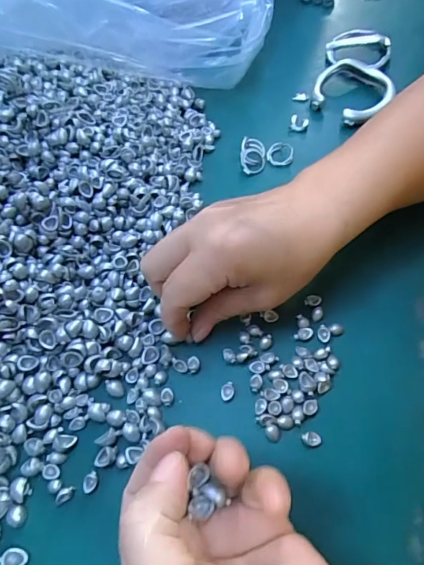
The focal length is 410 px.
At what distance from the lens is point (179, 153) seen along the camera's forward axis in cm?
34.6

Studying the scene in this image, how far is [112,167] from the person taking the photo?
1.043 feet

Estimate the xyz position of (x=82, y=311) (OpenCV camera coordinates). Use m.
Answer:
(-0.086, 0.019, 0.274)

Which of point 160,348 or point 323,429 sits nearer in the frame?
point 323,429

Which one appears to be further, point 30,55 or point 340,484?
point 30,55

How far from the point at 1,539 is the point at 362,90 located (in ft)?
1.41

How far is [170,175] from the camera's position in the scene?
0.33 m

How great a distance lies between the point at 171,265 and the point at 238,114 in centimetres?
20.6

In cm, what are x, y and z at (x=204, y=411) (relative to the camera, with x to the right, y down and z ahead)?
(-0.4, 7.8, 24.8)

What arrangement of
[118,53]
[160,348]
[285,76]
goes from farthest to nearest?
[285,76] > [118,53] > [160,348]

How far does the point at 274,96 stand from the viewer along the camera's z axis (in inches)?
15.38

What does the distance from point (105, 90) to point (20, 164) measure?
0.10 metres

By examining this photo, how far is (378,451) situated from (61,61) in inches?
14.85

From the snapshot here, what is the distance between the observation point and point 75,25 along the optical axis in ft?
1.10

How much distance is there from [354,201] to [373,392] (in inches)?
4.41

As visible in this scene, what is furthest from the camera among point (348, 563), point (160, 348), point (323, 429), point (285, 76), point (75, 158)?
point (285, 76)

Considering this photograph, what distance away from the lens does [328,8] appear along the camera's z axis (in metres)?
0.44

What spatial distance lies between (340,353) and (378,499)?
8.1cm

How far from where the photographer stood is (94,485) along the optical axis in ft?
0.75

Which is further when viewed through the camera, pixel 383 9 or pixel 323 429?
pixel 383 9

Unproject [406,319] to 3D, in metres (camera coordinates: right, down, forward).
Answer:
(0.125, 0.024, 0.267)

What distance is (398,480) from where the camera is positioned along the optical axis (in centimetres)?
22.1

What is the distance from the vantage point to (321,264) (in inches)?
9.33
